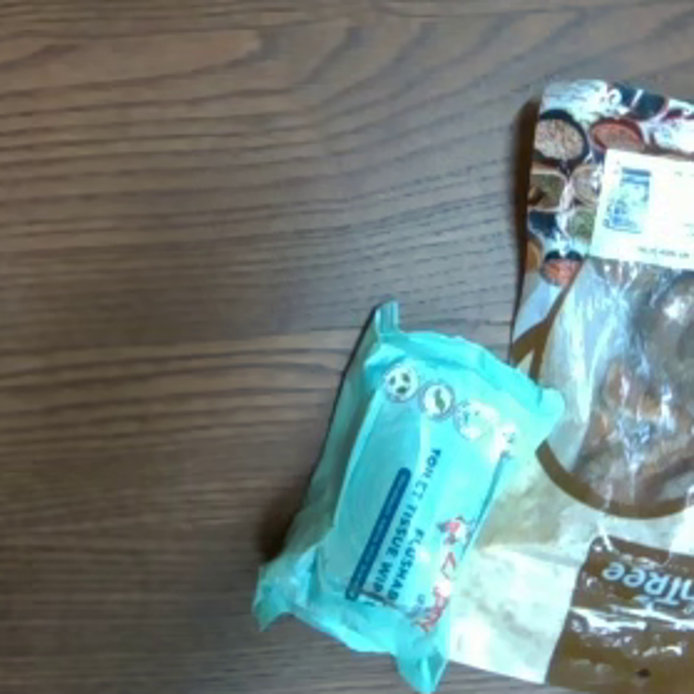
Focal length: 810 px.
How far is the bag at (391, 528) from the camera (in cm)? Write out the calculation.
Physical span ≈ 11.6 cm
Edge pixels: (341, 639), (474, 347)
Apparent span = sqrt((474 - 341)^2 + (639 - 347)^2) = 321 px
Depth = focal length * physical span / apparent span = 810 * 11.6 / 321 = 29.3 cm
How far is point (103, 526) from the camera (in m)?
0.312
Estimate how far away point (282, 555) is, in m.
0.291
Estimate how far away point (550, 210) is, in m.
0.303
